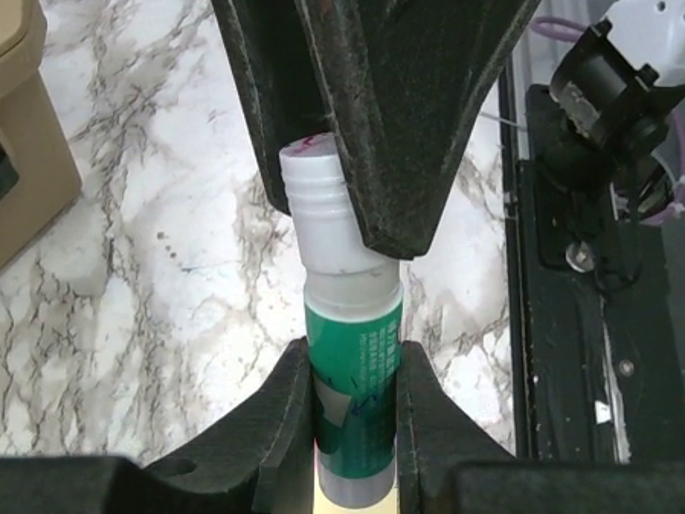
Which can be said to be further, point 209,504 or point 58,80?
point 58,80

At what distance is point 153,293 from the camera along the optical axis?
1.461 feet

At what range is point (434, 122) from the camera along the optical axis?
9.7 centimetres

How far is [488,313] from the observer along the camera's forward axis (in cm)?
46.1

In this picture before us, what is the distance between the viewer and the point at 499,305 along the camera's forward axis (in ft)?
1.526

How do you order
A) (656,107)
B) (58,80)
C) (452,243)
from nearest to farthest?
1. (656,107)
2. (452,243)
3. (58,80)

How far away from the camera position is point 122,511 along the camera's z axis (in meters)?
0.033

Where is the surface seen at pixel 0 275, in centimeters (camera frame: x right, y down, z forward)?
(-24.2, 1.3, 44.1)

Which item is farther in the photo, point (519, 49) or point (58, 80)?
point (519, 49)

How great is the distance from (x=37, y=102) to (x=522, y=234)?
36.4cm

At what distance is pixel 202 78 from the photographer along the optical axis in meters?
0.548

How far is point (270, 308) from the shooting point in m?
0.448

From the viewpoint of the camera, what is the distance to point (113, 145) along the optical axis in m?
0.504

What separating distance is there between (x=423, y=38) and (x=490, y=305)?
39.3 cm

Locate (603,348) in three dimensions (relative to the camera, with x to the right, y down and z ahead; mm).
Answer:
(206, 72, 454)

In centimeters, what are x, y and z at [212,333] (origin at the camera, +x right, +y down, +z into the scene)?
(-9.2, 5.5, 43.5)

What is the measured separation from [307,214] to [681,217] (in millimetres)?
524

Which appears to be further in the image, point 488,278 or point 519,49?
point 519,49

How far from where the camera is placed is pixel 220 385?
41.7 centimetres

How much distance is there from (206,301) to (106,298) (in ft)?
0.231

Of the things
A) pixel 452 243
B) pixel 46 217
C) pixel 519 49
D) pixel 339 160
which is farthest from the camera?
pixel 519 49

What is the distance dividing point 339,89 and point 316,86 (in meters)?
0.019

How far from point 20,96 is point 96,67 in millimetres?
218
